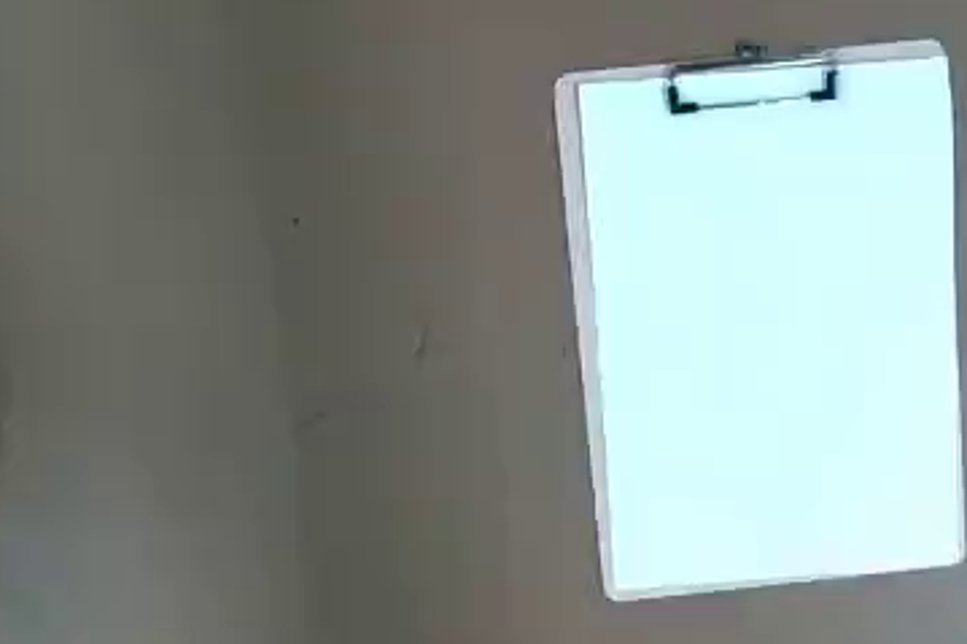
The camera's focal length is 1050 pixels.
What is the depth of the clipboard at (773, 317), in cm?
61.4
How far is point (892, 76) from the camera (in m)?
0.59
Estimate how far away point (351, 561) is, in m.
0.62
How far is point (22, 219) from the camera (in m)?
0.59
